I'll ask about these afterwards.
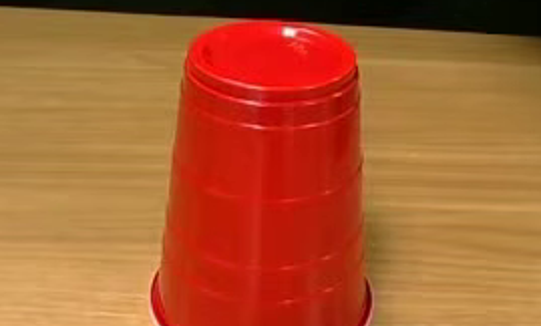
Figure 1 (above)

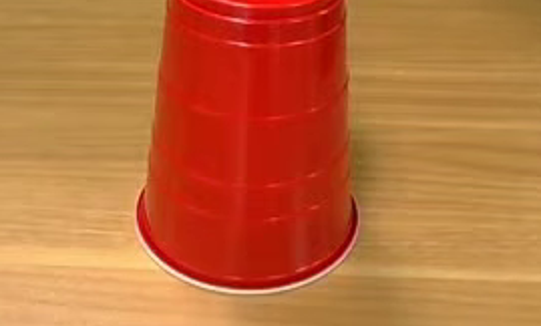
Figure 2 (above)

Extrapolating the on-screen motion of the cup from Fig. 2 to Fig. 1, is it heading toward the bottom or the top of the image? The bottom
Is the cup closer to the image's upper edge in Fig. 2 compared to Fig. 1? Yes
